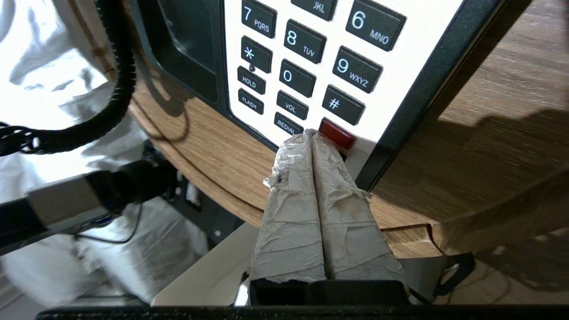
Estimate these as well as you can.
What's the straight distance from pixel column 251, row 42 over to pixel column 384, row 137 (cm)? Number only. 5.9
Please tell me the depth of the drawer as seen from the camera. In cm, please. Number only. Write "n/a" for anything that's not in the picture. n/a
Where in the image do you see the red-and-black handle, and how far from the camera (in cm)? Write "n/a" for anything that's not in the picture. n/a
